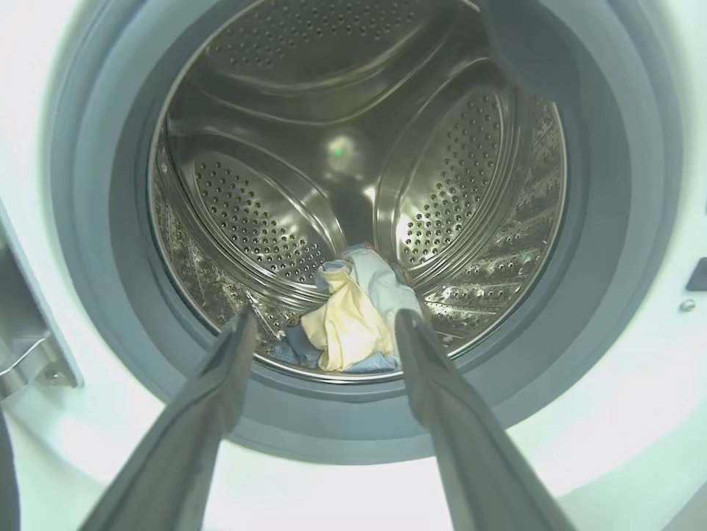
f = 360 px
Please tell me the depth of the spot at column 580, row 65 as seen from the camera. Round it.
16 cm

is the camera less than 20 cm away from the spot at column 287, row 229
Reply YES or NO.
NO

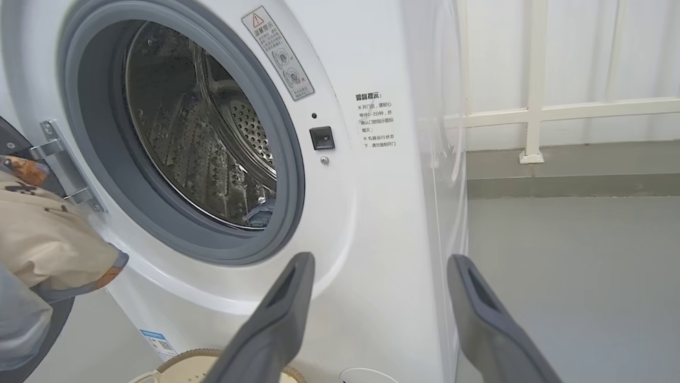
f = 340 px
Please tell me the depth of the smooth grey floor @ column 617, row 303 as seen from the camera. Round it.
57 cm

is the camera less than 40 cm away from the pale wall @ column 650, row 30
Reply YES or NO.
NO

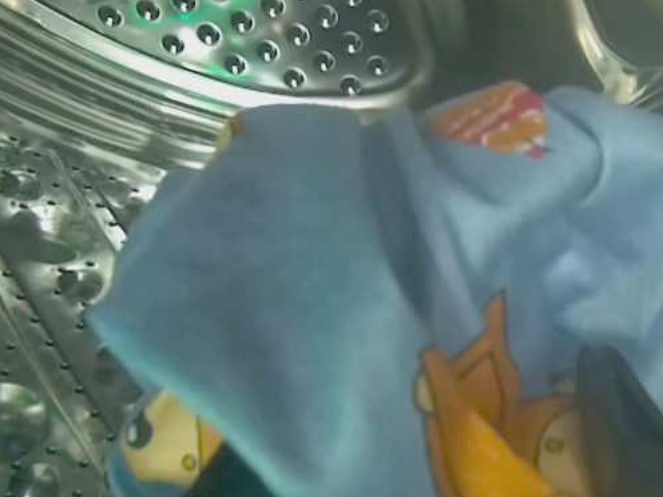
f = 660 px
Please tell me the depth of the spot at column 433, row 2 as seen from the camera. Round it.
24 cm

is the camera less than 37 cm away from the spot at column 499, row 10
Reply YES or NO.
YES

